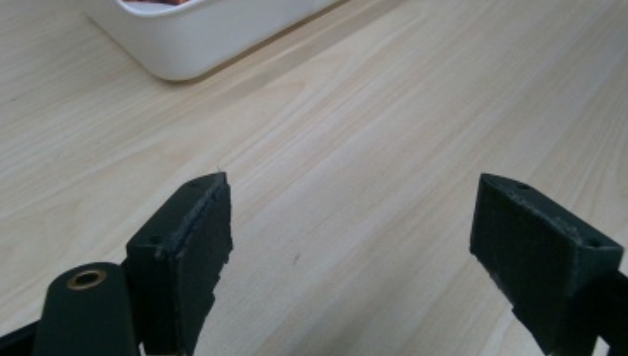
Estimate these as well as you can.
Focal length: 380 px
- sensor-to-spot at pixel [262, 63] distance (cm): 23.5
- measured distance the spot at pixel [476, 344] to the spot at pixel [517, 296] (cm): 7.3
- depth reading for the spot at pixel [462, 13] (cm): 26.9
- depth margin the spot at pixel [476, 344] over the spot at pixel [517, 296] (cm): 6.0
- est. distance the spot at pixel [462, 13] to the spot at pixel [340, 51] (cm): 10.1
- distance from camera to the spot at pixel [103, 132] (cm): 20.2
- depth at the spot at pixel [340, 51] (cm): 24.3
